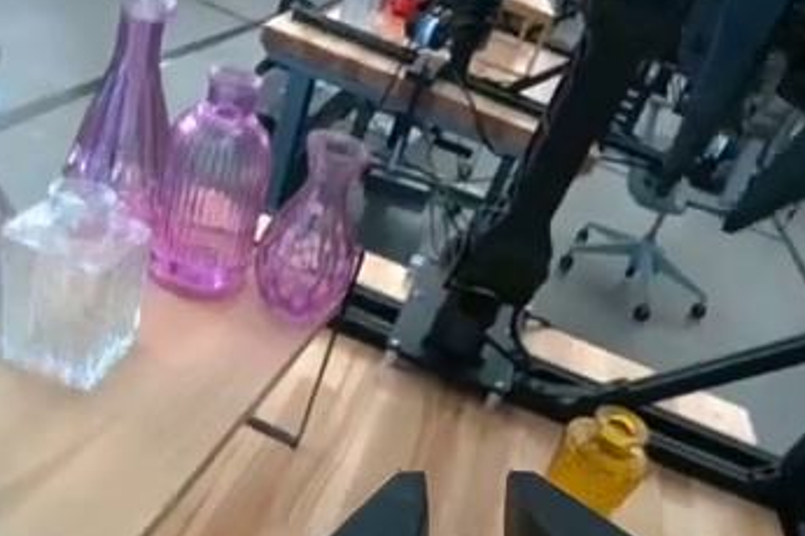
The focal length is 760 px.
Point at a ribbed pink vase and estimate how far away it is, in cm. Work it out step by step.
Location: (218, 171)
Edges: (190, 295), (238, 70)
Span in pixels = √((238 - 190)² + (295 - 70)²) = 230 px
Physical span ≈ 13.1 cm
Depth = focal length × physical span / span in pixels = 760 × 13.1 / 230 = 43.3 cm
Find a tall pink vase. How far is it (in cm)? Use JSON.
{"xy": [117, 150], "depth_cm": 44.0}
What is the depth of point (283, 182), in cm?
184.8
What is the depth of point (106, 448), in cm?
34.1
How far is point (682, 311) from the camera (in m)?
3.27
